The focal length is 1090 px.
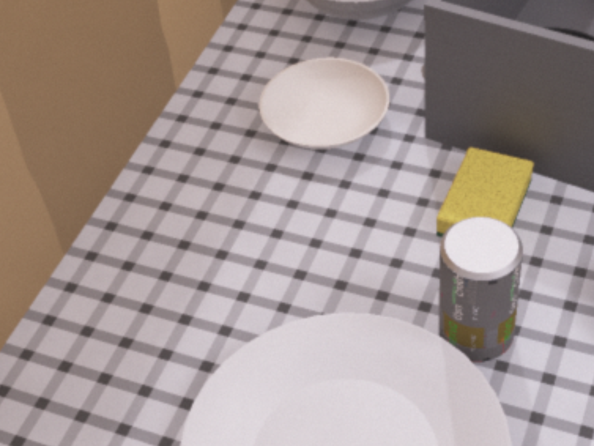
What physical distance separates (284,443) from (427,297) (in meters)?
0.20

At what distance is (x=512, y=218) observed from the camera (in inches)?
40.20

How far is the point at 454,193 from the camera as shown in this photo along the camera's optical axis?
40.84 inches

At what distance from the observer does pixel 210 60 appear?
124.4 cm

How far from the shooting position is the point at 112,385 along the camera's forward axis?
958mm

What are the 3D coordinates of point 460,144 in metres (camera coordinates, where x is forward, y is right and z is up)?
(1.108, 0.167, 0.080)

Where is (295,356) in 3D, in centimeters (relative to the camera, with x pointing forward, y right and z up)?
(94.5, -0.1, -11.7)

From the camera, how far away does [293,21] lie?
127.8 cm

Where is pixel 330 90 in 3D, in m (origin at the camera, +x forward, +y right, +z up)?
(1.182, 0.036, 0.144)

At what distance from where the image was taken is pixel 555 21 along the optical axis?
1.23m

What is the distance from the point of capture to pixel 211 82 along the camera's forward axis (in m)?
1.22

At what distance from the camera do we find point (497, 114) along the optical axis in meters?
1.05

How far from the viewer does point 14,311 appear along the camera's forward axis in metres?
1.00
